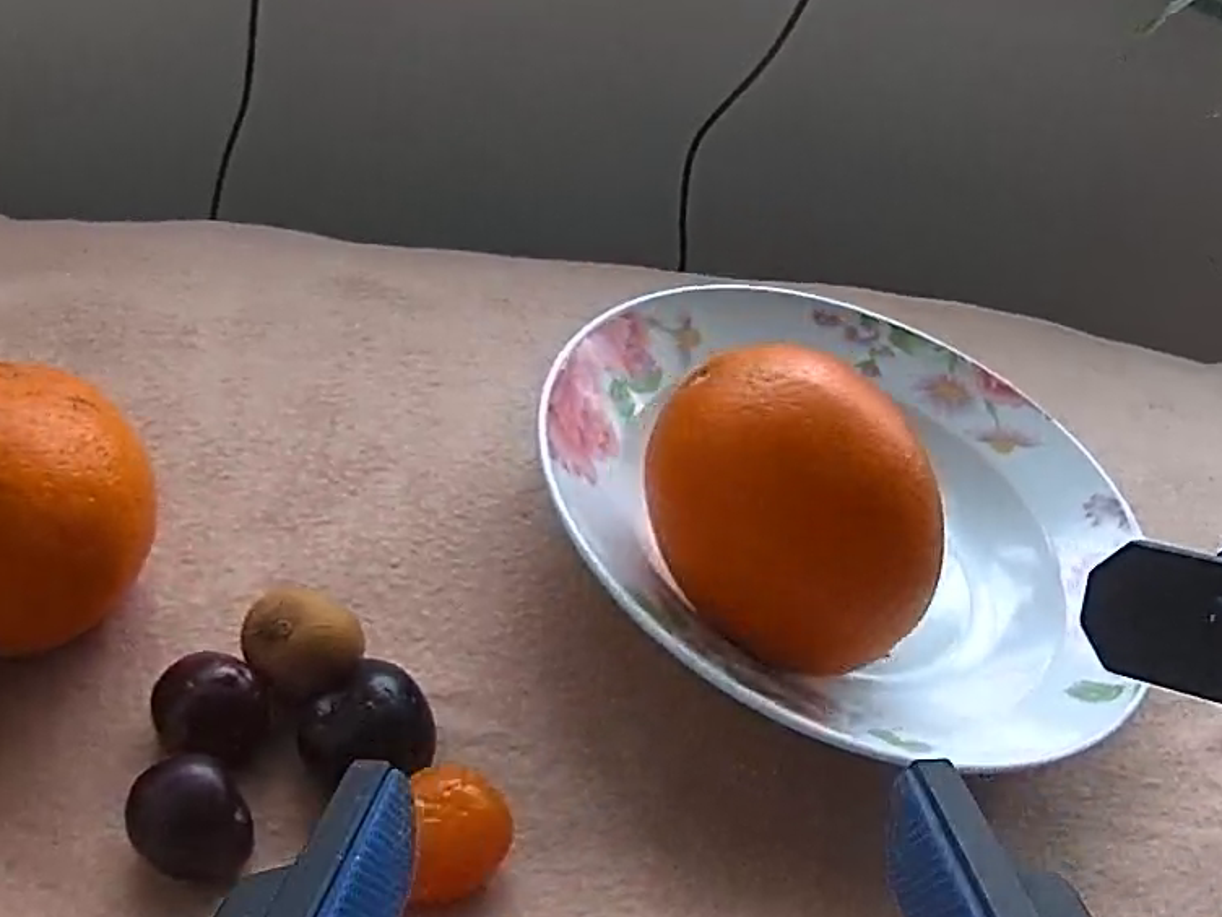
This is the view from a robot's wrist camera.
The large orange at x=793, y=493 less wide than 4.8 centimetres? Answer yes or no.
no

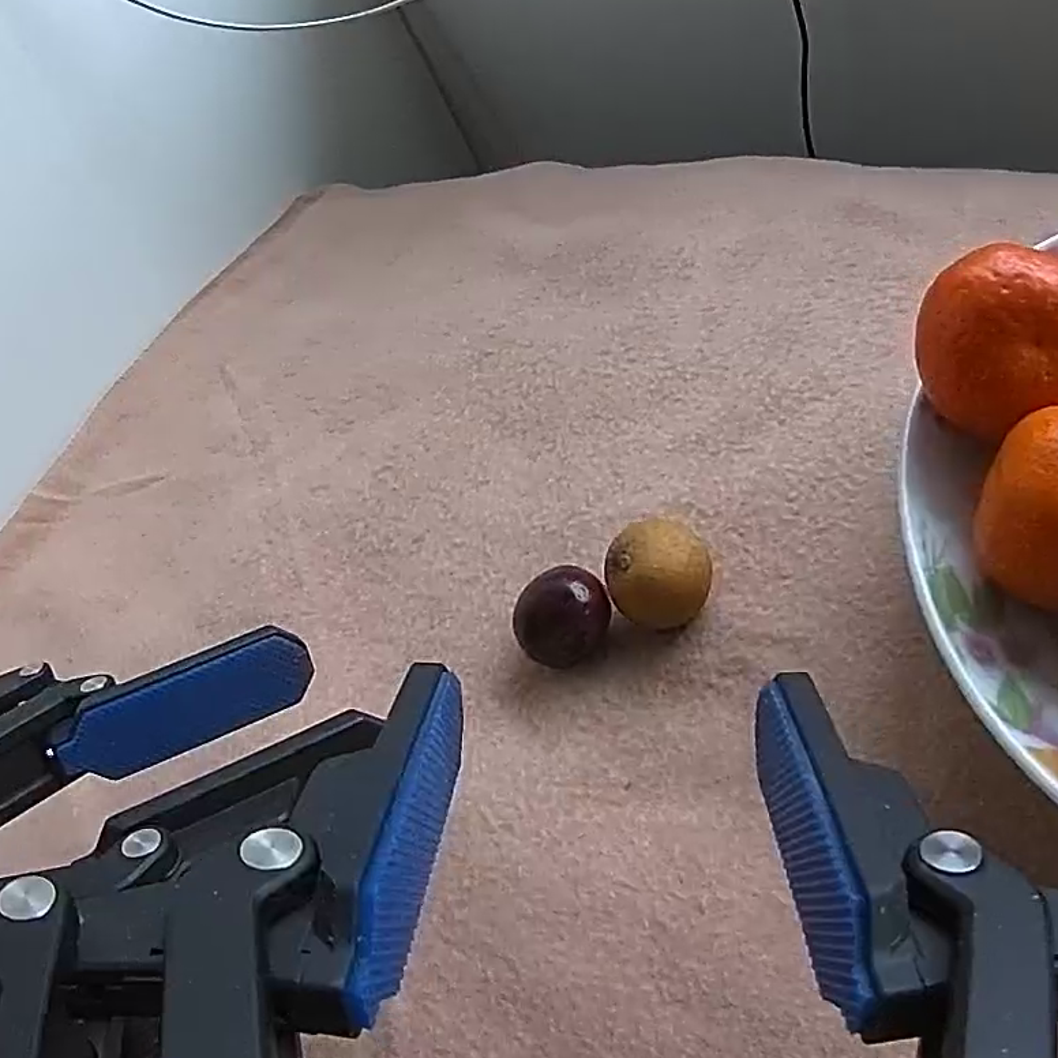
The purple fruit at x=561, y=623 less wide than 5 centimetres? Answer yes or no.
yes

